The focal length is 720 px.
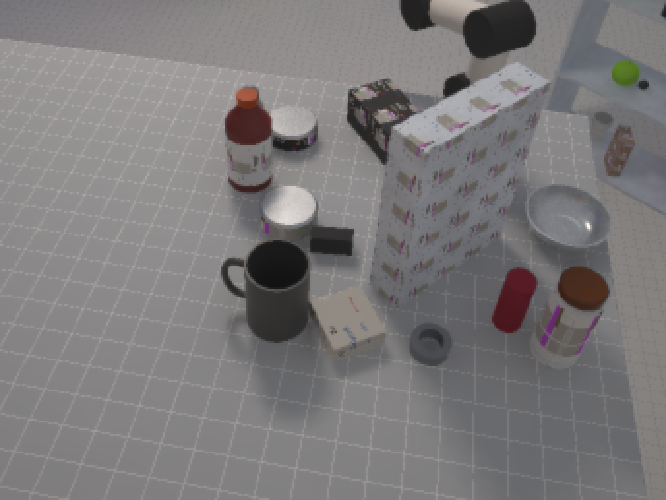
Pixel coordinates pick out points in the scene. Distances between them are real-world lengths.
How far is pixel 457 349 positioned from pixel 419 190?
24.5cm

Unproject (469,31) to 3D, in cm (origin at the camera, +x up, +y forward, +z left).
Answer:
(30.3, 98.7, -19.1)

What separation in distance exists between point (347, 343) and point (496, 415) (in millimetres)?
195

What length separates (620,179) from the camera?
246.0 centimetres

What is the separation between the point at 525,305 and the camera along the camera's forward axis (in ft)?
3.008

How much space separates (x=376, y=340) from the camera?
0.924 meters

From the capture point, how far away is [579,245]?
3.472 ft

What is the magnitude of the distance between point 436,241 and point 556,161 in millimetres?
372

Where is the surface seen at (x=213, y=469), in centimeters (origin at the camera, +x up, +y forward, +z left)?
(-24.2, 82.4, 13.2)

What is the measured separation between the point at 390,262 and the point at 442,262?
0.298 ft

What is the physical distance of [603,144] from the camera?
2.572 metres

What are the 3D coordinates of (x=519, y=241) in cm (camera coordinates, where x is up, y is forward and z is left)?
(1.4, 106.5, -27.3)

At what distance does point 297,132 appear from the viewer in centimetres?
114.0

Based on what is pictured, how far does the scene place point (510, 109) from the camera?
2.701 feet

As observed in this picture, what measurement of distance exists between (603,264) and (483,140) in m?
0.337

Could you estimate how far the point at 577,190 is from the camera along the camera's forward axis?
1091 millimetres

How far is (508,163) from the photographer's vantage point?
0.918 meters
